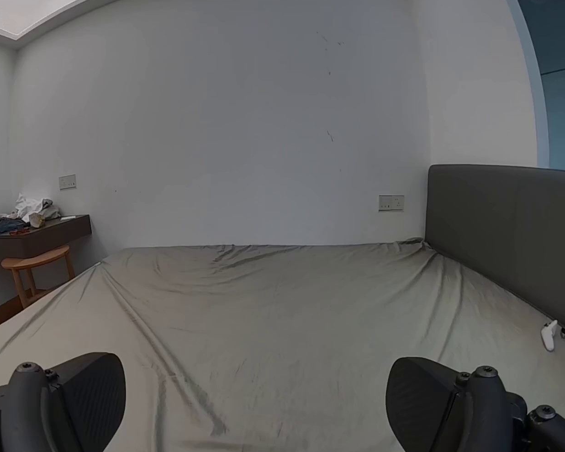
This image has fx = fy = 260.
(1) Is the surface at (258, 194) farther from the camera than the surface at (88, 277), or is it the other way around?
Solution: The surface at (258, 194).
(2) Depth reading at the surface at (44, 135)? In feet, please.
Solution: 4.3 feet.
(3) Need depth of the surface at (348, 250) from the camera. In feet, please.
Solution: 4.7 feet.
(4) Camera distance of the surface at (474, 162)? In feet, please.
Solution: 3.6 feet.
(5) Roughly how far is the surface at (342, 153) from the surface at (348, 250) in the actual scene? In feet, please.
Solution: 1.8 feet.
